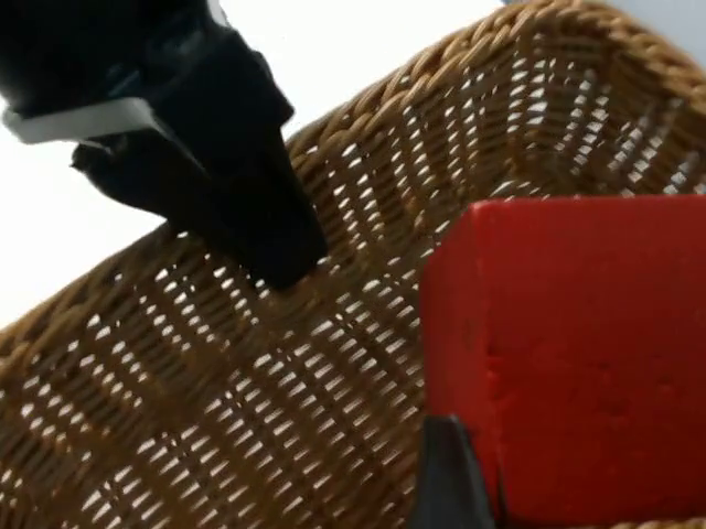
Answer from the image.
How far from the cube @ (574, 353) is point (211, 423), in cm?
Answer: 20 cm
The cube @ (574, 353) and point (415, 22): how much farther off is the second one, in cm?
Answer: 41 cm
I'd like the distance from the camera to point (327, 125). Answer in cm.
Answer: 25 cm
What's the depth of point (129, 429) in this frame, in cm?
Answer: 27 cm
